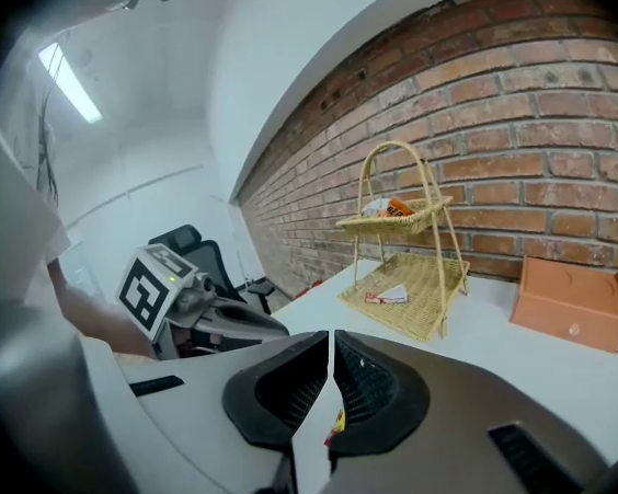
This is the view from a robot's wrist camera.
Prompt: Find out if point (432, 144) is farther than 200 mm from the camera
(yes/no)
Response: yes

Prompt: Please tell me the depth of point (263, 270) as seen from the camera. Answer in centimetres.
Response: 277.0 cm

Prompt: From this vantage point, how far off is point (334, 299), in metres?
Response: 0.450 m

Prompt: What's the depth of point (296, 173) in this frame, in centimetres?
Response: 83.7 cm

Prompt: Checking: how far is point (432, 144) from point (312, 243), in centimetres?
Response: 75.4 cm

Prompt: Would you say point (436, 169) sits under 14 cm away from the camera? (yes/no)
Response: no

